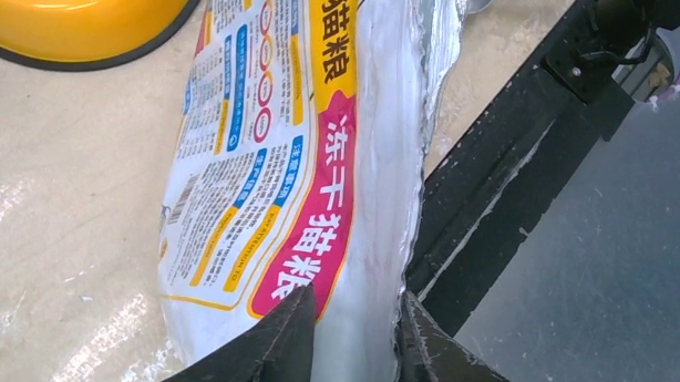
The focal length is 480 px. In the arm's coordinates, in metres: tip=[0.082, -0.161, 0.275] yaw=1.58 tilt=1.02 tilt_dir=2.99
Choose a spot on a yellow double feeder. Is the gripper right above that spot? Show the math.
Yellow double feeder: pixel (86, 28)
Where the gripper would land: (353, 295)
Offset right in the image ≈ -0.161 m
Offset up in the image ≈ 0.200 m
Image right, in the arm's axes = (cos(yaw), sin(yaw)) = (cos(1.58), sin(1.58)) = (-0.009, 1.000)
Image up, in the arm's axes = (-sin(yaw), cos(yaw)) = (-1.000, -0.009)
Move = offset right * image right + offset up * image up = -0.161 * (-0.009, 1.000) + 0.200 * (-1.000, -0.009) = (-0.199, -0.163) m
Target = tip + move = (0.082, -0.161) + (-0.199, -0.163) = (-0.117, -0.324) m
Length of the move = sqrt((-0.199)^2 + (-0.163)^2) = 0.257 m
Lined up (within 0.02 m)? 0.257 >= 0.02, so no
